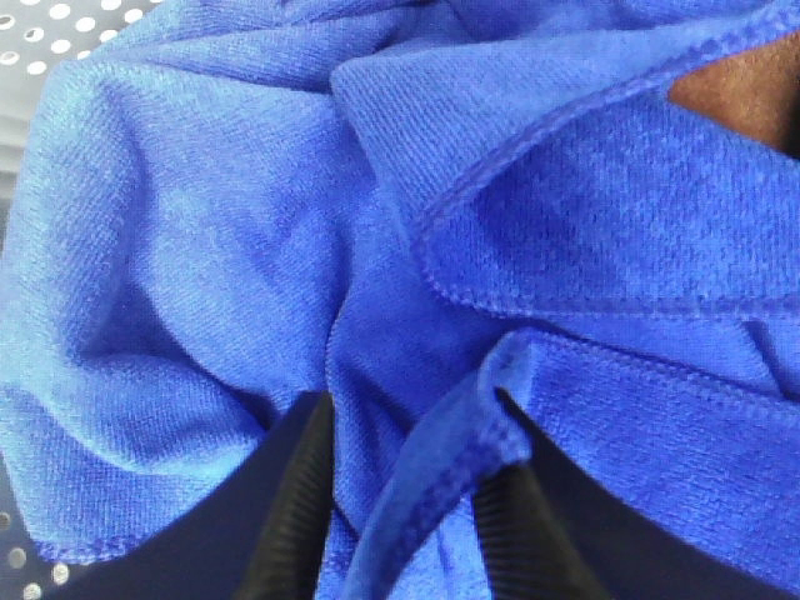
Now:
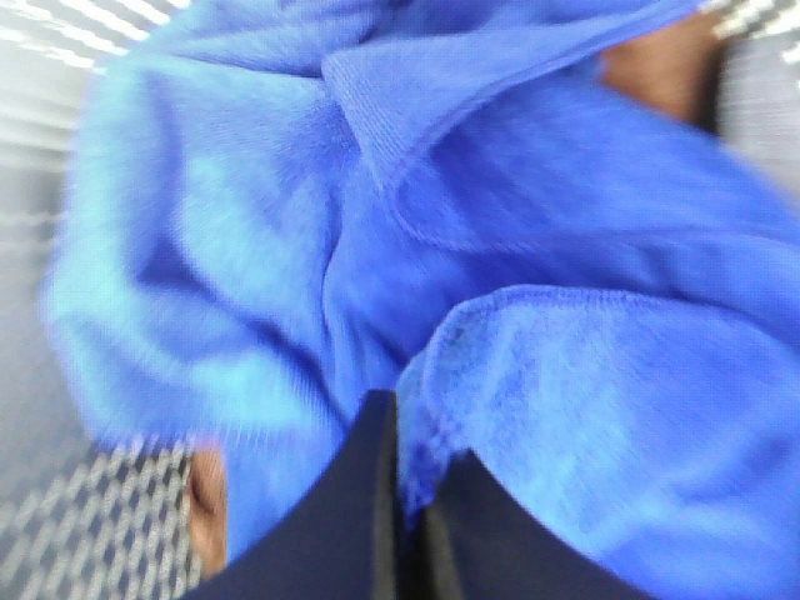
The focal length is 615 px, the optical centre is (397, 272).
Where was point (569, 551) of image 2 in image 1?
on the gripper
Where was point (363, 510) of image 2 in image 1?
on the gripper
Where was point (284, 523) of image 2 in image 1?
on the gripper
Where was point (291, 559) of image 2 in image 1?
on the gripper
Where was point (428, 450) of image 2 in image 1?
on the gripper
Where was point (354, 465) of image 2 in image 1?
on the gripper
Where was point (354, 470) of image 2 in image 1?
on the gripper
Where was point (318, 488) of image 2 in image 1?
on the gripper
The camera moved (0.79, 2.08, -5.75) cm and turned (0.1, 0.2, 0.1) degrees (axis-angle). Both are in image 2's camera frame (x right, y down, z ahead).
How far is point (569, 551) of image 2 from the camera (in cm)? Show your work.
Match in image 1: it moves with the camera, so can't triangulate
Estimated depth: about 6.8 cm
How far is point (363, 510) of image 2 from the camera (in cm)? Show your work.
Match in image 1: it moves with the camera, so can't triangulate
Estimated depth: about 7.7 cm
